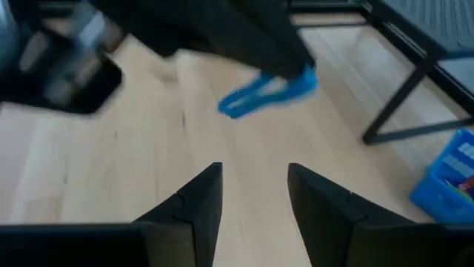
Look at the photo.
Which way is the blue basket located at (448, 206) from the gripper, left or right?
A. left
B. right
B
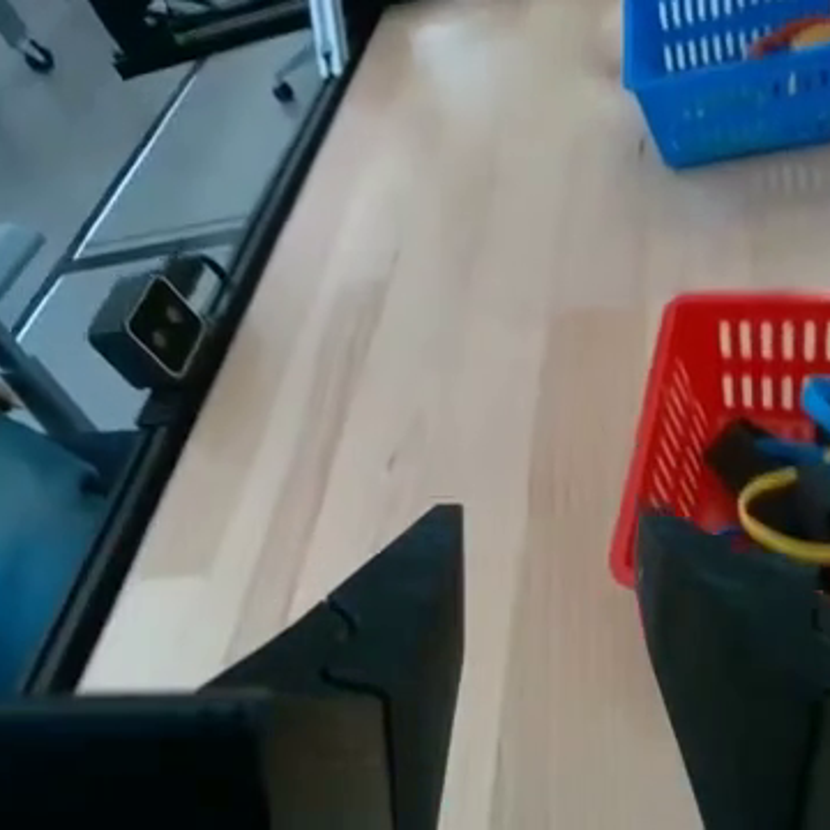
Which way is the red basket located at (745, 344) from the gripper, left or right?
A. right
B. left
A
